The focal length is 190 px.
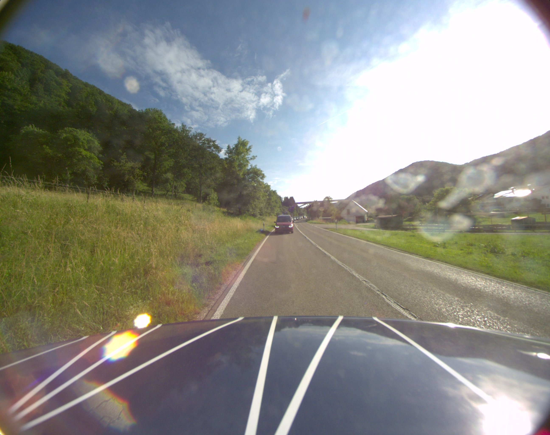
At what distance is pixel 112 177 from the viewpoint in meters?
39.1

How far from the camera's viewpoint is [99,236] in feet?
20.5

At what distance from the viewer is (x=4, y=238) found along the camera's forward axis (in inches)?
170

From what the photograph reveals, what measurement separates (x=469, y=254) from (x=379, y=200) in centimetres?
6855

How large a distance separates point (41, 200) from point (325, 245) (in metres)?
11.5

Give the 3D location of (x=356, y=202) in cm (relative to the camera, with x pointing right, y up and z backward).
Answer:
(2888, 616, -6974)

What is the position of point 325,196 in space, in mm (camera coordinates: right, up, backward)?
(15562, 7188, -60808)

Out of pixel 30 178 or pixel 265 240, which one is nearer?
pixel 265 240

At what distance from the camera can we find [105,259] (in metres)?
5.30

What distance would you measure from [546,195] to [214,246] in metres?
115

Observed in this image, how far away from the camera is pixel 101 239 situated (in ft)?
20.4

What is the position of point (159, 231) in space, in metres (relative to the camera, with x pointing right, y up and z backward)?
(-5.35, -0.55, -8.87)

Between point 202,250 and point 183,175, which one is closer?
point 202,250

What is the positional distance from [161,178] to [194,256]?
47461 millimetres

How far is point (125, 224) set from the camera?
25.6ft

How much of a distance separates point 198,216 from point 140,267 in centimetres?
1070

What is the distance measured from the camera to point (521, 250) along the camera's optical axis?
29.8ft

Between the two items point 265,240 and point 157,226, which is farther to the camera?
point 265,240

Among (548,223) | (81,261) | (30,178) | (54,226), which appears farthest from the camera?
(30,178)

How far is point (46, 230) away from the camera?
17.5 feet

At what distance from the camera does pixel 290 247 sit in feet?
34.5

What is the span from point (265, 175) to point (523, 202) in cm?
9064

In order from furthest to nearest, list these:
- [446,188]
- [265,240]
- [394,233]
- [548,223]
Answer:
[446,188] → [548,223] → [394,233] → [265,240]
